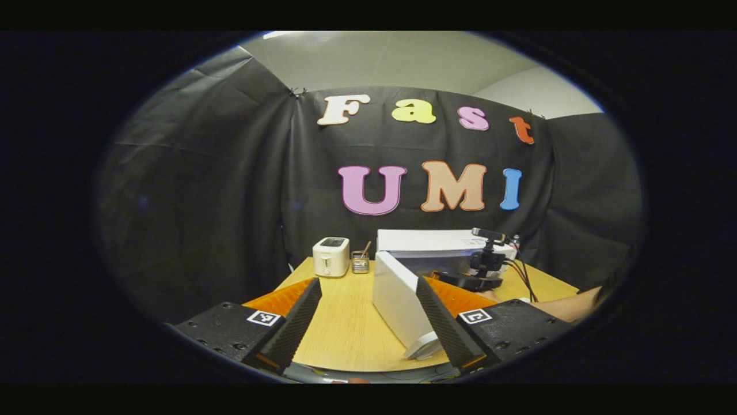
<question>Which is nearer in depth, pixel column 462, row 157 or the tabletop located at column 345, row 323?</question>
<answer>the tabletop located at column 345, row 323</answer>
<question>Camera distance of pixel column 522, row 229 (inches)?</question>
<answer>about 29.1 in</answer>
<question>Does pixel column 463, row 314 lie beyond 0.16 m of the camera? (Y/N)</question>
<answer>N</answer>
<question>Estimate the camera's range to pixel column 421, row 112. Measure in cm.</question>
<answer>about 79.9 cm</answer>
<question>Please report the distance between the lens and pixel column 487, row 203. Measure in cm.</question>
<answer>about 83.1 cm</answer>
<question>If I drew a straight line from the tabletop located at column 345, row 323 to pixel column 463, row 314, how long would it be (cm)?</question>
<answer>about 49.0 cm</answer>
